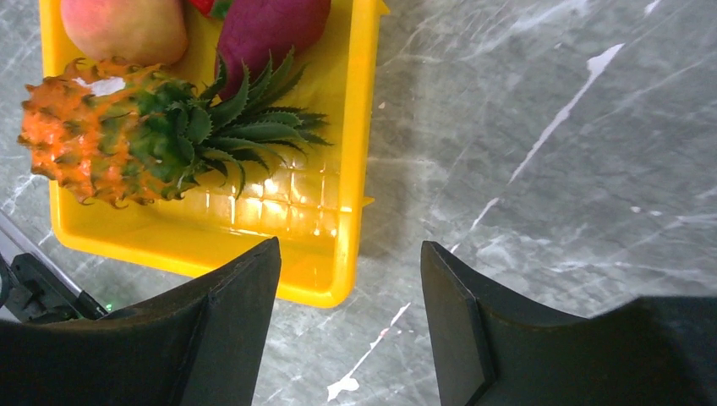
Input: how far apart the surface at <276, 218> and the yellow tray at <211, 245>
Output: 5 cm
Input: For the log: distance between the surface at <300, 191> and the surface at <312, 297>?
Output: 9 cm
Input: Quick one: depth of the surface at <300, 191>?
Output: 28 cm
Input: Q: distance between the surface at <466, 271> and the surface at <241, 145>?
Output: 18 cm
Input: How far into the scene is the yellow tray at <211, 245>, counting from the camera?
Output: 28 cm
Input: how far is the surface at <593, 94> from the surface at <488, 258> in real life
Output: 12 cm
